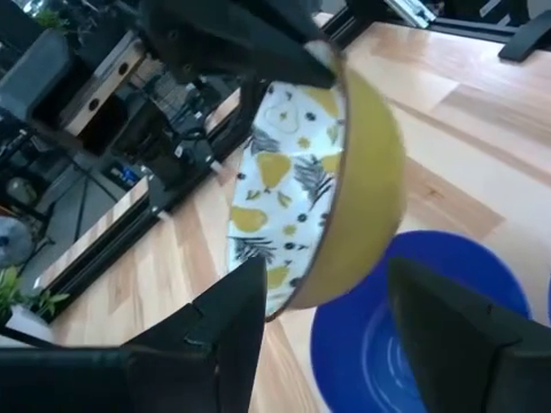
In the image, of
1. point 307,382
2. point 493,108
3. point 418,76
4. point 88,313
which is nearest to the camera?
point 307,382

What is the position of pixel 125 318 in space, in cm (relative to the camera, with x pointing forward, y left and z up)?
(47.8, 18.9, -14.2)

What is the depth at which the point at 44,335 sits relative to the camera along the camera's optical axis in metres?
0.55

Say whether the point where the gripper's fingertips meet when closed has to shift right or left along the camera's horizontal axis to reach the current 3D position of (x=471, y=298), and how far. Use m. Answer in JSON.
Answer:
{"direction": "right", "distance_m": 0.024}

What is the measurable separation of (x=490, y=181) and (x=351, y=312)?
0.14 meters

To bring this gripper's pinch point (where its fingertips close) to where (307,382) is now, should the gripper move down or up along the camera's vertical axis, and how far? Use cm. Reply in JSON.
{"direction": "down", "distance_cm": 10.8}

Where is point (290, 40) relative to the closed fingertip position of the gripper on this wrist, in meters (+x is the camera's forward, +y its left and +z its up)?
(0.077, 0.009, 0.103)

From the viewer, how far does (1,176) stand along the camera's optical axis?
13.025 feet

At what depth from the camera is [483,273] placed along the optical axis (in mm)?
207

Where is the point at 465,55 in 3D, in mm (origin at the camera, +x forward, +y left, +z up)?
(365, -193, 153)

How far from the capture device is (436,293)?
77mm

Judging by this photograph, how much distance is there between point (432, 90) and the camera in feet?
1.21

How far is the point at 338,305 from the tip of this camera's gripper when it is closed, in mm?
149

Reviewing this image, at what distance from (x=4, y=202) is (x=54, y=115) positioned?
4684mm

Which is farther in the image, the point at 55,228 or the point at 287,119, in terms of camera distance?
the point at 55,228

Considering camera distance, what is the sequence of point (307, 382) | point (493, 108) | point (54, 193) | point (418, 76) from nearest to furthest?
point (307, 382)
point (493, 108)
point (418, 76)
point (54, 193)

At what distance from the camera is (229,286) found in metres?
0.08

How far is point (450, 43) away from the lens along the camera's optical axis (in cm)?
39.3

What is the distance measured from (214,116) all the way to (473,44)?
0.41m

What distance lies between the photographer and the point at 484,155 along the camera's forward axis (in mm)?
284

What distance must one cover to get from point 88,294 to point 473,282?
559 millimetres

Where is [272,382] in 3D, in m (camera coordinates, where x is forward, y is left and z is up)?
(0.286, 0.002, -0.137)

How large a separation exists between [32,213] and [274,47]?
4.69 m

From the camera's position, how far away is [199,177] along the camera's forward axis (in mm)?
561

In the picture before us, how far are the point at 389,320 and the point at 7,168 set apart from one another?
4.72 m

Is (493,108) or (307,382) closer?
(307,382)

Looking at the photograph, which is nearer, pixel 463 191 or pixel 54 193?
pixel 463 191
